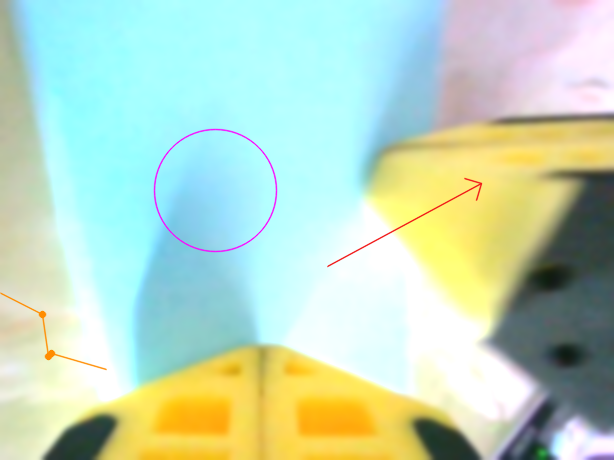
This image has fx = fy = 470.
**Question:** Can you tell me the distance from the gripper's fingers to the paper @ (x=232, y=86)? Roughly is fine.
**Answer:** The paper @ (x=232, y=86) sits 0.05 m from the gripper's fingertips.

